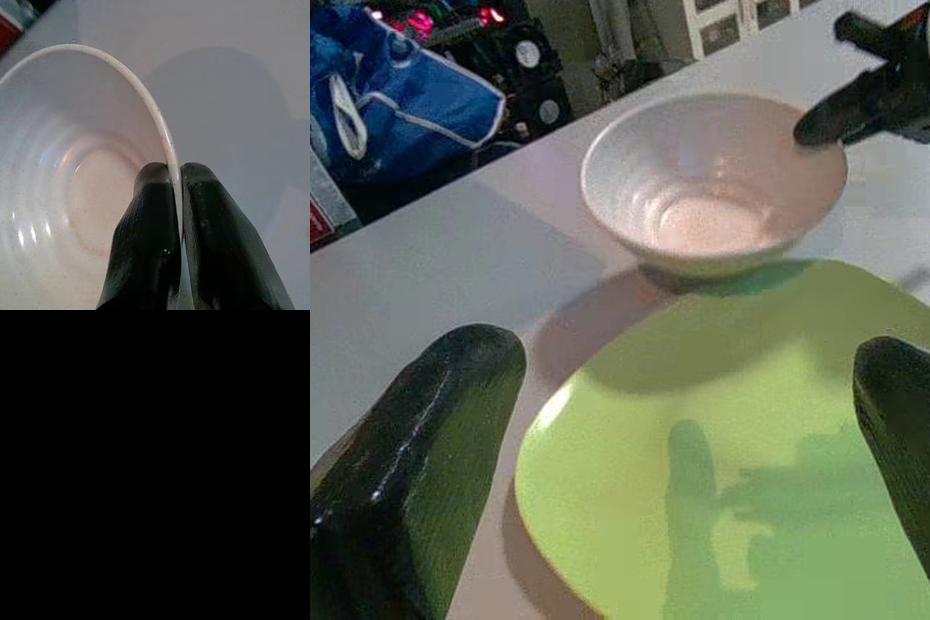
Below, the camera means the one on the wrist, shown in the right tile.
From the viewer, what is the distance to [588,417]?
27.9 centimetres

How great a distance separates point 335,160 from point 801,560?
0.745 m

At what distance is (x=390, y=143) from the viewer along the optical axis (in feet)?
2.469

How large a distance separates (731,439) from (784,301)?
0.323 ft

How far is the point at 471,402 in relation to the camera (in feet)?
0.255

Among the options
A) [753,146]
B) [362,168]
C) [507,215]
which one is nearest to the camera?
[753,146]

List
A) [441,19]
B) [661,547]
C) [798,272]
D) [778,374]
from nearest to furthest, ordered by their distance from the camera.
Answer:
[661,547]
[778,374]
[798,272]
[441,19]

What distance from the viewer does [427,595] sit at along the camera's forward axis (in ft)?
0.228

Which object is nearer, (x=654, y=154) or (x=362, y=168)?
(x=654, y=154)

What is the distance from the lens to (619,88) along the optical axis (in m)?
0.950

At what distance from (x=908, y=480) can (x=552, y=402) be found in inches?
8.97

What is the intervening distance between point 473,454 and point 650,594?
0.498 ft

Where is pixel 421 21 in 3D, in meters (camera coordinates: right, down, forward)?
(-0.424, -0.619, 1.142)

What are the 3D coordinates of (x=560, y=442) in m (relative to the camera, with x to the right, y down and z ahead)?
(-0.029, 0.067, 0.269)

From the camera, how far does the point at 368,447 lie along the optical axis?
6.4cm

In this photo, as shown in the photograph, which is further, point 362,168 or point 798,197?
point 362,168

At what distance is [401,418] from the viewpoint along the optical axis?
0.222 ft

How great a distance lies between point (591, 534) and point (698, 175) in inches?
10.54

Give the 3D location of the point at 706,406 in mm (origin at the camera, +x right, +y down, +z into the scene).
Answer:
(45, 49, 270)

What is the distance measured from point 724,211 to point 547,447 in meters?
0.212

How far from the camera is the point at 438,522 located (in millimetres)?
70

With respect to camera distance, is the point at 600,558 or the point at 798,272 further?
the point at 798,272

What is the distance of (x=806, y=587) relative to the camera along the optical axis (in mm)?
186
